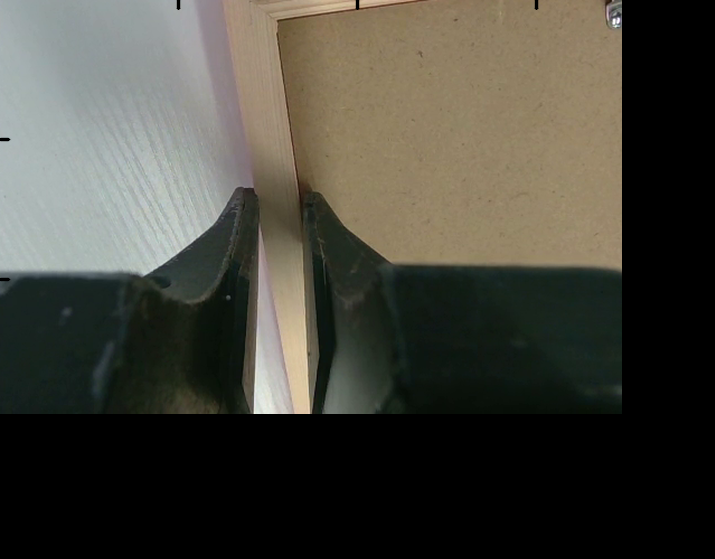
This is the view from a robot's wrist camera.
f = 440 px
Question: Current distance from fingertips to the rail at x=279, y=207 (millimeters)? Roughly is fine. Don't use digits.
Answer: Four millimetres.

